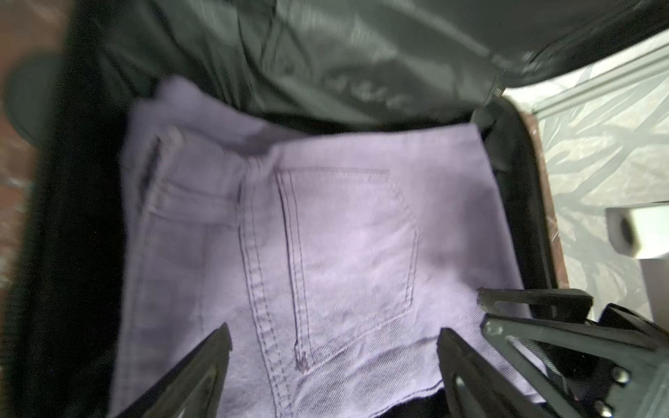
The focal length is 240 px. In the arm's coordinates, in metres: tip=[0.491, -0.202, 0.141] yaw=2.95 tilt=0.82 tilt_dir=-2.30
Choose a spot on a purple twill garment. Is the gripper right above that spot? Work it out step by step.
Purple twill garment: at (335, 242)
Spot straight below the gripper: (282, 315)
Offset right in the picture ≈ 0.041 m
Offset up in the picture ≈ 0.044 m
Picture right, in the arm's axes = (cos(yaw), sin(yaw)) = (cos(2.95), sin(2.95)) = (-0.982, 0.190)
Picture up, in the arm's axes = (-sin(yaw), cos(yaw)) = (-0.190, -0.982)
Move = offset right × picture right + offset up × picture up = 0.041 × (-0.982, 0.190) + 0.044 × (-0.190, -0.982) = (-0.049, -0.035) m
Target = tip + move = (0.491, -0.202) + (-0.049, -0.035) = (0.442, -0.237) m
Distance to move = √((-0.049)² + (-0.035)²) = 0.060 m
Lined up (within 0.02 m)? 0.060 ≥ 0.02, so no
